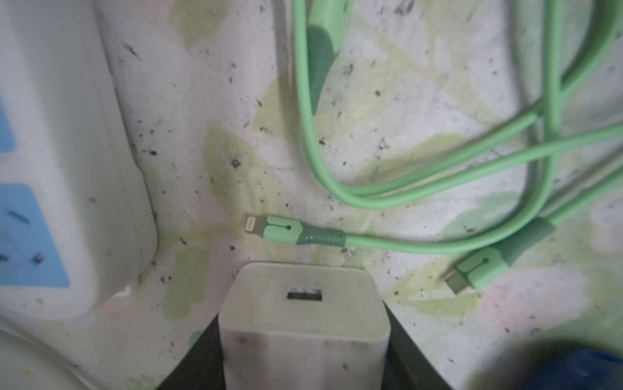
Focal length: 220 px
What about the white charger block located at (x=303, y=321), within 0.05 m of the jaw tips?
Yes.

